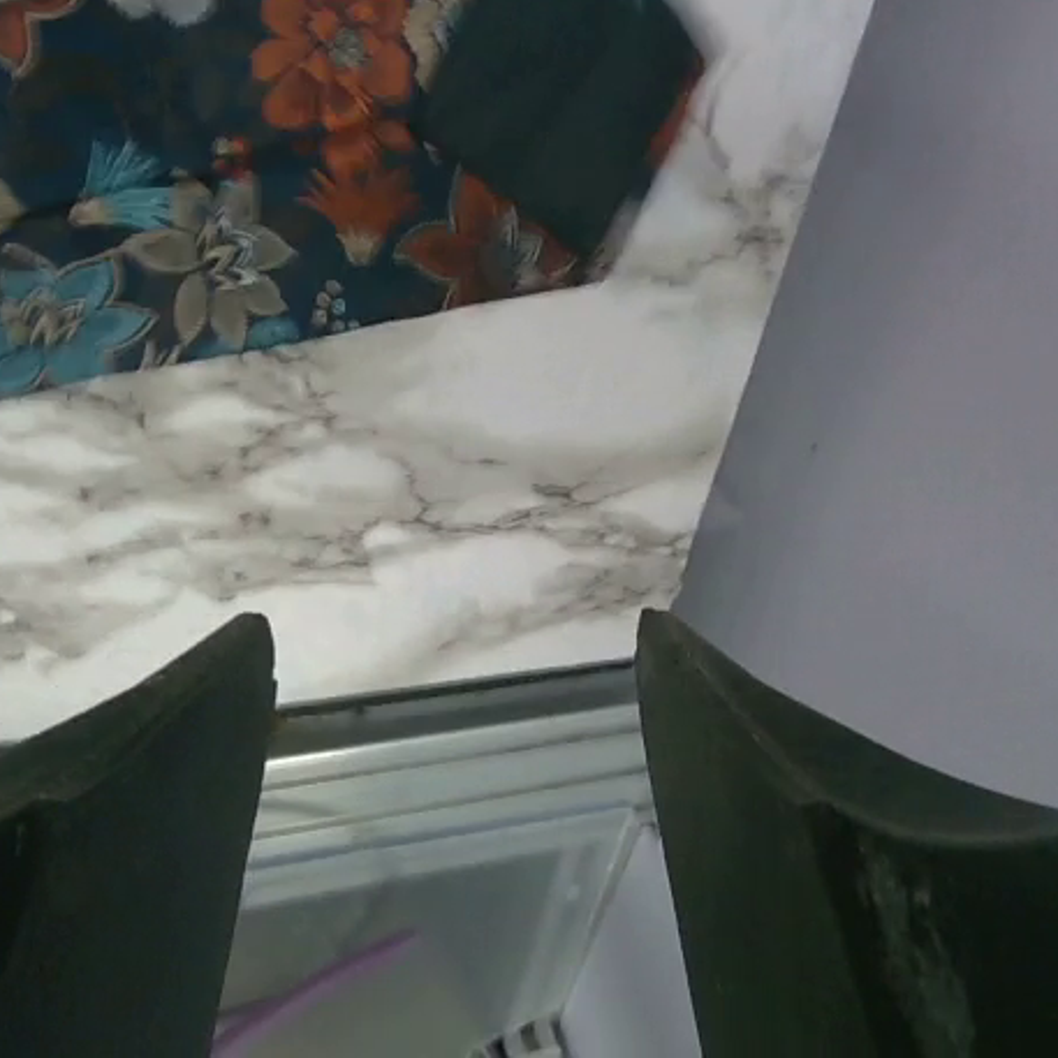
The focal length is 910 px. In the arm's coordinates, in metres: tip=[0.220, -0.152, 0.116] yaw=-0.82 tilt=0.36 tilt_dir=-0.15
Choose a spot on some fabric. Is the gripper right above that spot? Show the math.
Fabric: at (223, 149)
Where the gripper would land: (346, 348)
Offset right in the image: about -0.021 m
Offset up in the image: about 0.052 m
Image right, in the arm's axes = (cos(yaw), sin(yaw)) = (cos(-0.82), sin(-0.82)) = (0.682, -0.731)
Image up, in the arm's axes = (-sin(yaw), cos(yaw)) = (0.731, 0.682)
Move = offset right * image right + offset up * image up = -0.021 * (0.682, -0.731) + 0.052 * (0.731, 0.682) = (0.024, 0.051) m
Target = tip + move = (0.220, -0.152) + (0.024, 0.051) = (0.244, -0.101) m
Distance to move = sqrt(0.024^2 + 0.051^2) = 0.056 m
Lined up (within 0.02 m)? 0.056 >= 0.02, so no
